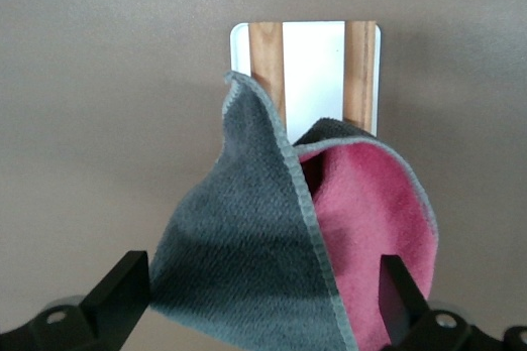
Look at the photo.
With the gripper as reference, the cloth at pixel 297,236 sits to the right.
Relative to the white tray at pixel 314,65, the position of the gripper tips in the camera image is lower.
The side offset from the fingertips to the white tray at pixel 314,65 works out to 0.027 m to the right.
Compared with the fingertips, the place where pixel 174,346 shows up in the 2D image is lower.
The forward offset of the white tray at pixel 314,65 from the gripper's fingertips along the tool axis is 0.120 m.
